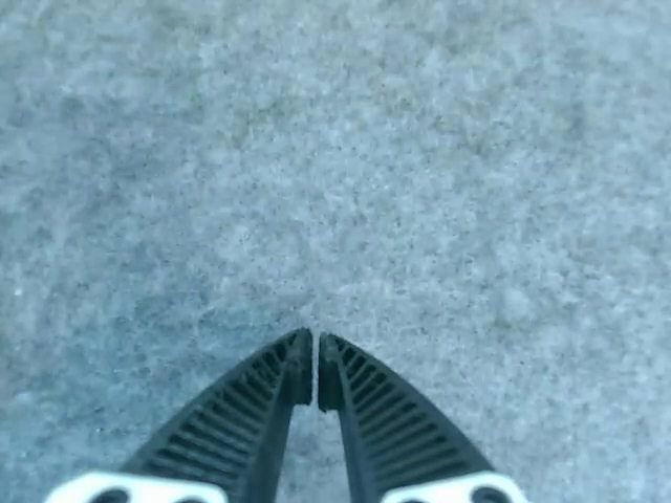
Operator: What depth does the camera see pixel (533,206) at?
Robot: approximately 13.9 cm
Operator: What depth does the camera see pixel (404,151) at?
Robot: approximately 14.6 cm
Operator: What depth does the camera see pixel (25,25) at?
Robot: approximately 16.8 cm
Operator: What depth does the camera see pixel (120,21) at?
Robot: approximately 16.5 cm
